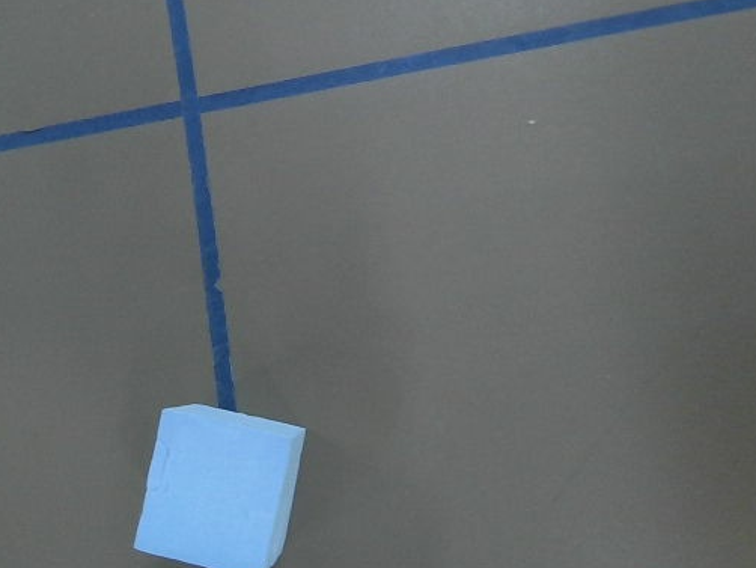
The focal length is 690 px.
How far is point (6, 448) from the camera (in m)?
0.38
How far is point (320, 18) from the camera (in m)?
0.39
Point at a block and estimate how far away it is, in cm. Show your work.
Pixel: (222, 481)
Endpoints: (204, 566), (236, 414)
Span in pixels = sqrt((236 - 204)**2 + (566 - 414)**2) = 155 px
Physical span ~ 6.5 cm
Distance = focal length * physical span / span in pixels = 690 * 6.5 / 155 = 28.9 cm
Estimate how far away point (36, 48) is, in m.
0.41
